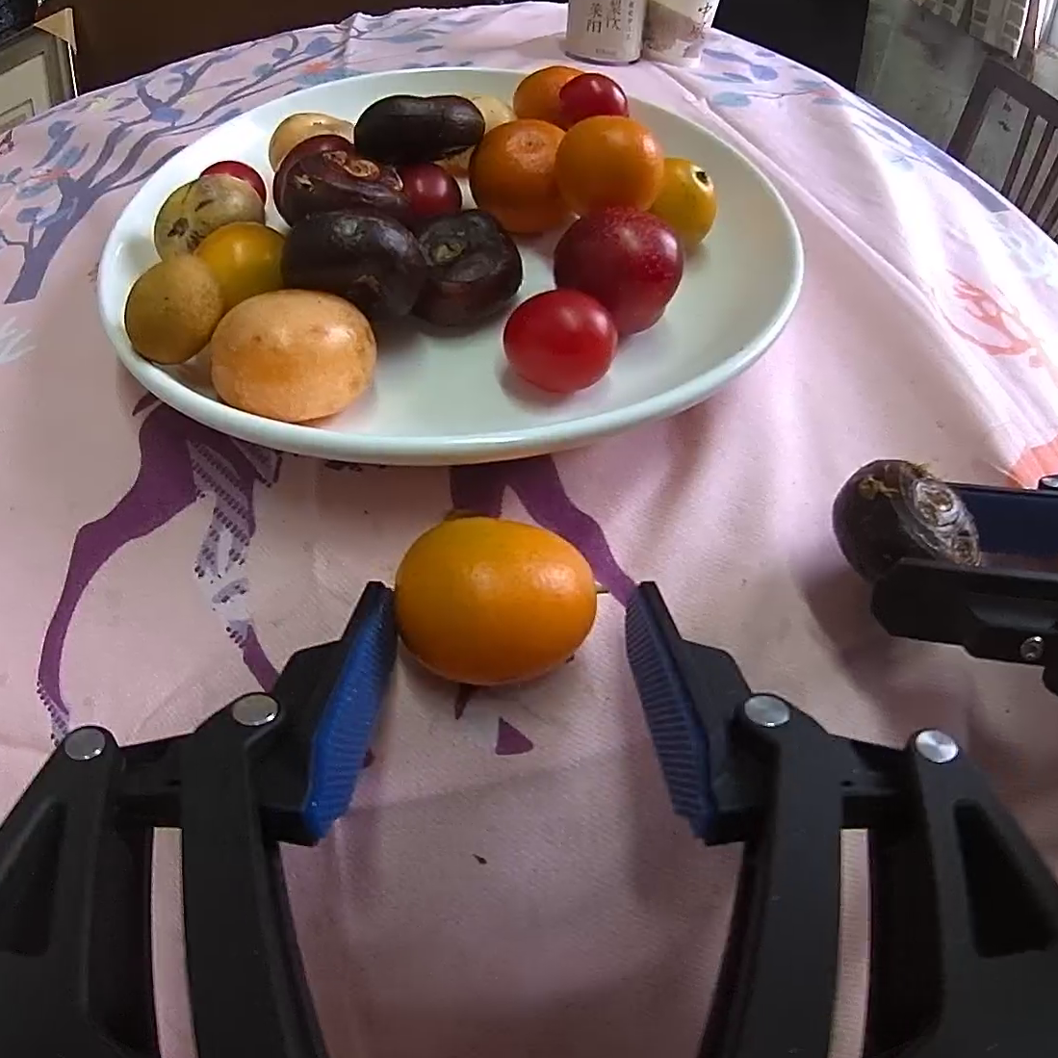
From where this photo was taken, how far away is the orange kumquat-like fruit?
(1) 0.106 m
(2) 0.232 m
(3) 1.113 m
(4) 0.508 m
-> (1)
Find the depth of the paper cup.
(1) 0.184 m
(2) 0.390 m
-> (2)
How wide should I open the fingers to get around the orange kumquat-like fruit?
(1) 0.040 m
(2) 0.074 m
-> (1)
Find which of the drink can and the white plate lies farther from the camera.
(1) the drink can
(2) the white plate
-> (1)
